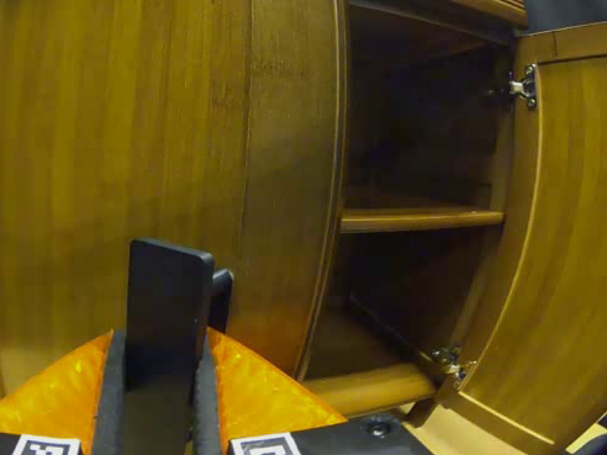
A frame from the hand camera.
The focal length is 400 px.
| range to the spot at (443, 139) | 56.4 centimetres |
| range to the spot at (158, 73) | 17.6 centimetres |
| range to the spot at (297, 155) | 15.9 centimetres |
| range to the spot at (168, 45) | 17.1 centimetres |
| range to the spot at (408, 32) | 41.1 centimetres |
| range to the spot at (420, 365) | 56.7 centimetres |
